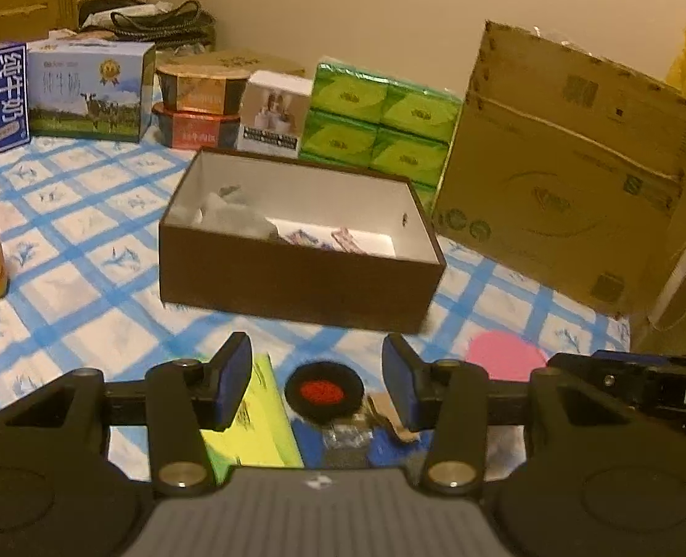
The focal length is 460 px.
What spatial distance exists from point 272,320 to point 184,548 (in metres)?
0.533

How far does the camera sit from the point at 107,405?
88 mm

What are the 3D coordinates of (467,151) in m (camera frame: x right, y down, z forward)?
(0.215, -0.213, 0.749)

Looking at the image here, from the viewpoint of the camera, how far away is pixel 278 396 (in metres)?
0.391

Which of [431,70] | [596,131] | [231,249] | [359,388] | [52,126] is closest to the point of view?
[359,388]

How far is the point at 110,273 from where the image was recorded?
566mm

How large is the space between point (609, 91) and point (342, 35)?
0.978m

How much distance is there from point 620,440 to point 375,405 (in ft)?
1.254

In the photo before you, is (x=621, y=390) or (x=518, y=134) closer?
(x=621, y=390)

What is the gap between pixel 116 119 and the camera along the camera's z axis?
33.55 inches

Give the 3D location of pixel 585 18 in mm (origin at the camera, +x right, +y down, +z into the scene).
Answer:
(645, -652, 935)

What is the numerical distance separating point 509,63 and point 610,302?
447 mm

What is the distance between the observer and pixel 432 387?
103 millimetres

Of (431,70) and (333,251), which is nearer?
(333,251)

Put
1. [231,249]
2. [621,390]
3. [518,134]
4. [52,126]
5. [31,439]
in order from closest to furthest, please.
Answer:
[31,439] → [621,390] → [231,249] → [518,134] → [52,126]

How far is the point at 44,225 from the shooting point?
60.7 cm

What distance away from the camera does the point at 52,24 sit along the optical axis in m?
1.124

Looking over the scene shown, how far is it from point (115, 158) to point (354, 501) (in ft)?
3.060

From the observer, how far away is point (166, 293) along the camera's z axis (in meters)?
0.543

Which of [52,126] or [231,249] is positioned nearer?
[231,249]

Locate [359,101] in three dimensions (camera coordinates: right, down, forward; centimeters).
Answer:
(3.0, -30.7, 76.4)

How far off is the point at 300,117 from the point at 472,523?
2.763ft

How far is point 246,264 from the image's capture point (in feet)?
1.710
